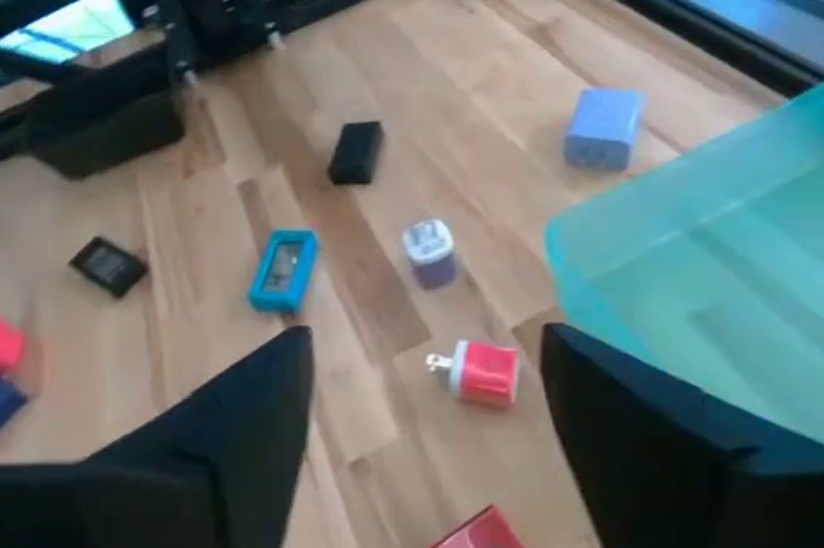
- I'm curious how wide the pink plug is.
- ~1.4 inches
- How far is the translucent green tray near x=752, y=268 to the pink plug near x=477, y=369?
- ~7.3 inches
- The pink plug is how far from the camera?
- ~12.1 inches
